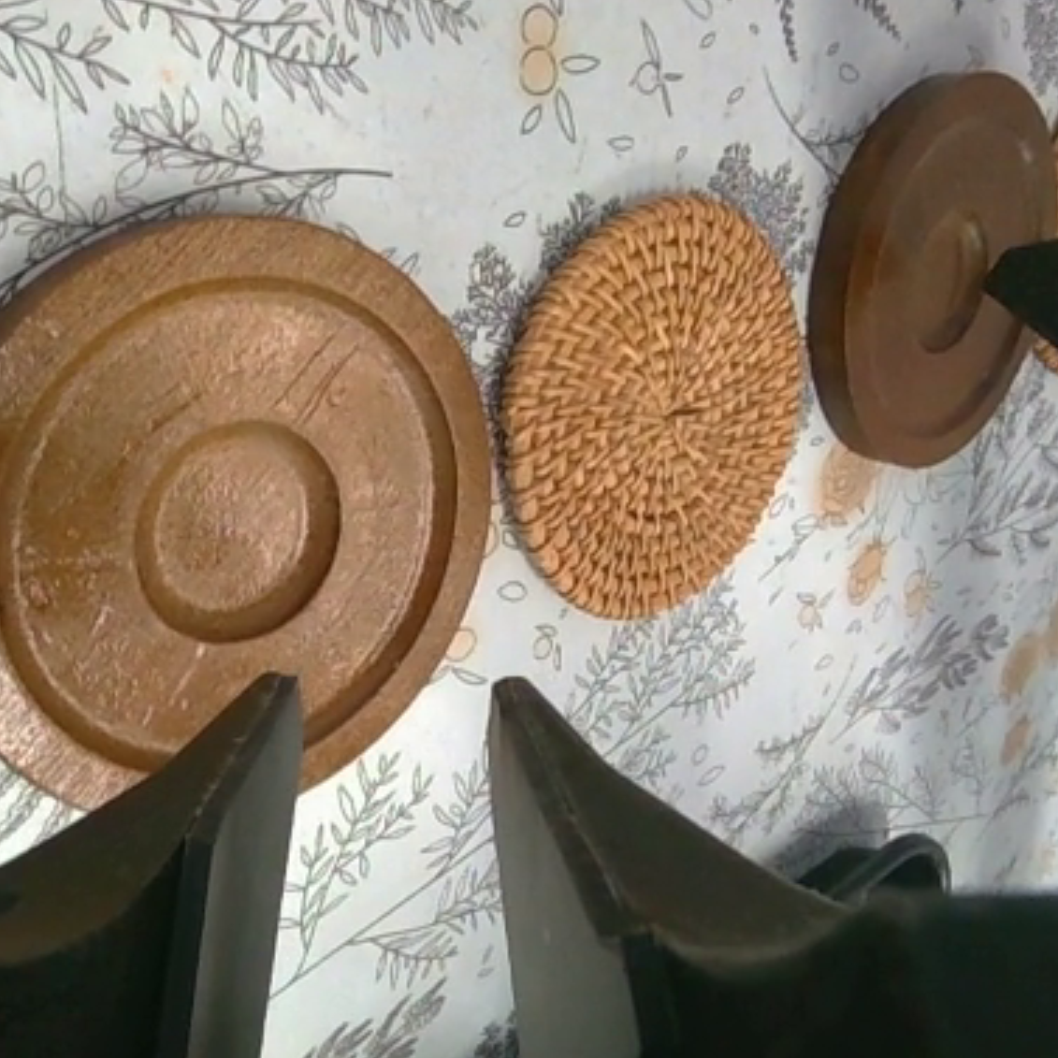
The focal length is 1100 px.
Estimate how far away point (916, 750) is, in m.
0.40
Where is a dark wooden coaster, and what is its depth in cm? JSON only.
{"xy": [949, 183], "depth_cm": 29.4}
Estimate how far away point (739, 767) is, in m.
0.33
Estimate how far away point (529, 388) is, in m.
0.23
